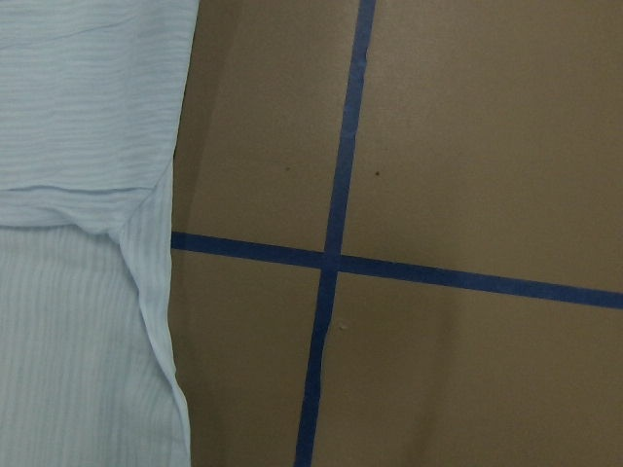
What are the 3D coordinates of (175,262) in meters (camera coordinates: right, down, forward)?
(-0.079, 0.017, 0.260)

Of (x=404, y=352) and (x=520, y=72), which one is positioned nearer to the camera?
(x=404, y=352)

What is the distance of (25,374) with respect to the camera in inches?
9.73

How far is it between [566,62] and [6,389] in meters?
0.38

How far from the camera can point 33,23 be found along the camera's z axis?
0.27 metres

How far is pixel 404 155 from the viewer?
0.898 ft

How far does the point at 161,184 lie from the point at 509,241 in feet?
0.68

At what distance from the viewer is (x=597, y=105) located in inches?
11.15

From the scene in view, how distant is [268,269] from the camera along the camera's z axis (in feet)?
0.86

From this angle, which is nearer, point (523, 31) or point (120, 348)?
point (120, 348)

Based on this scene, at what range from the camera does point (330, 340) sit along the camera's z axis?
0.26 metres

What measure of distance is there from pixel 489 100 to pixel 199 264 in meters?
0.20

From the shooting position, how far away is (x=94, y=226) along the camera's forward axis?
249 millimetres

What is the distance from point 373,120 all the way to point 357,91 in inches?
0.79

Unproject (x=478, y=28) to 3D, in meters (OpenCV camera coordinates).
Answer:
(0.105, -0.129, 0.285)

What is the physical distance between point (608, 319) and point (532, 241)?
65mm

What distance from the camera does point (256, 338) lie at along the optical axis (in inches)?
10.14

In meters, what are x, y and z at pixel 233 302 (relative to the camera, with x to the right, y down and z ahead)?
(-0.046, 0.040, 0.259)

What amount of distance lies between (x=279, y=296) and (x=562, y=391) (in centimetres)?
17.5

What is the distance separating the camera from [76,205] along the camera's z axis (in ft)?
0.83
